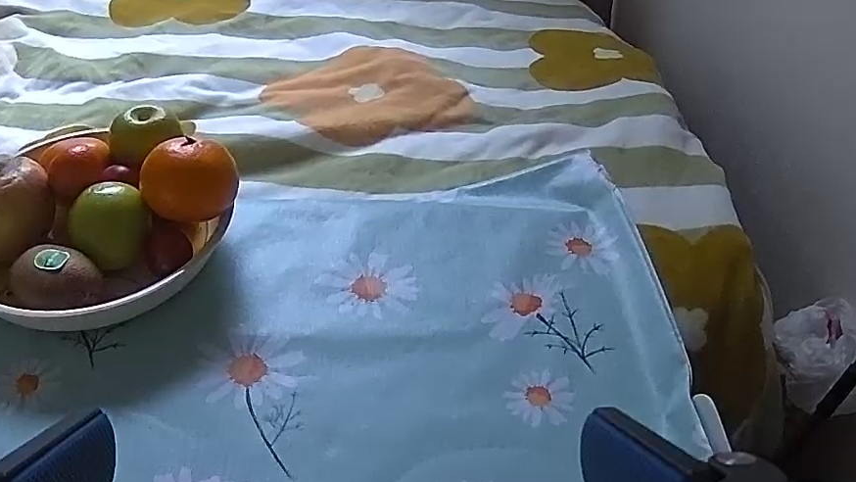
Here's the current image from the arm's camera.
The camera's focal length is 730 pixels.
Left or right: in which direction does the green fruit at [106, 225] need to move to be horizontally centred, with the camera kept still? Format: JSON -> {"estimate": "right"}
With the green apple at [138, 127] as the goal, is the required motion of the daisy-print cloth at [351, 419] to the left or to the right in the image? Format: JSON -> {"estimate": "left"}
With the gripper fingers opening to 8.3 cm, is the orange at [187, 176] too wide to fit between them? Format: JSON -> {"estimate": false}
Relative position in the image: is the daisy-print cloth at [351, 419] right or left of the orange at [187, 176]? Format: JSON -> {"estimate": "right"}
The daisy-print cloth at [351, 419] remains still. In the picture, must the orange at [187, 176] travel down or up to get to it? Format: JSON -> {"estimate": "down"}
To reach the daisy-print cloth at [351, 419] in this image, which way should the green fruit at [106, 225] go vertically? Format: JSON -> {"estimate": "down"}
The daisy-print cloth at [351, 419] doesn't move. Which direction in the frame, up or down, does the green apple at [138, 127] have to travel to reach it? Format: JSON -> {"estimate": "down"}
